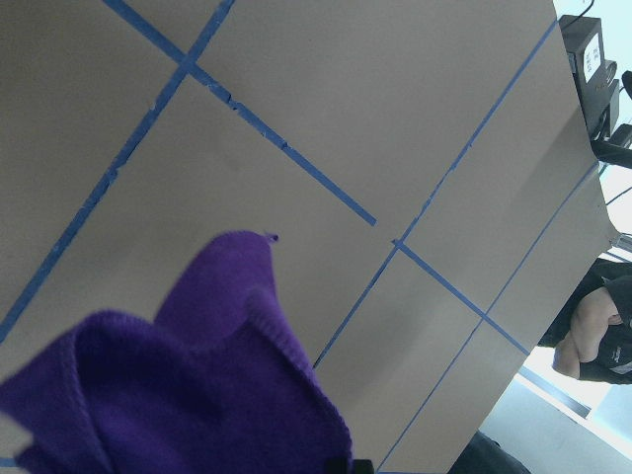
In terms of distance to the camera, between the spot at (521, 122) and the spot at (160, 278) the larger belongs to the spot at (521, 122).
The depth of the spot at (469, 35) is 568 mm.
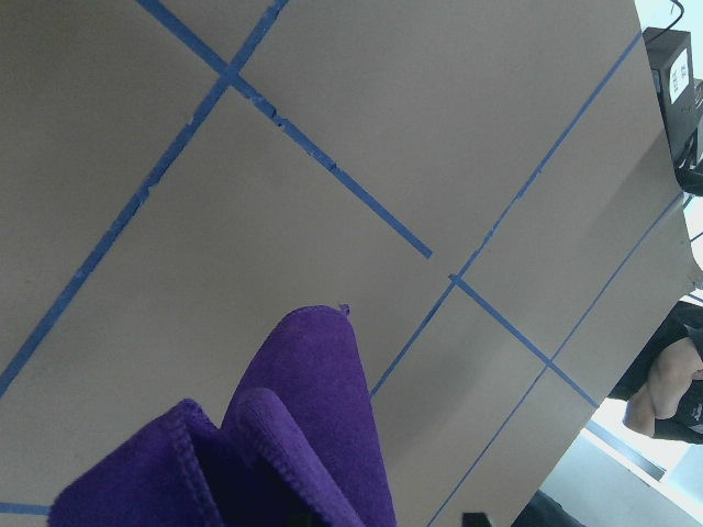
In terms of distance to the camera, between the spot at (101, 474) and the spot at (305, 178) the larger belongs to the spot at (305, 178).
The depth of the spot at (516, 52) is 544 mm.
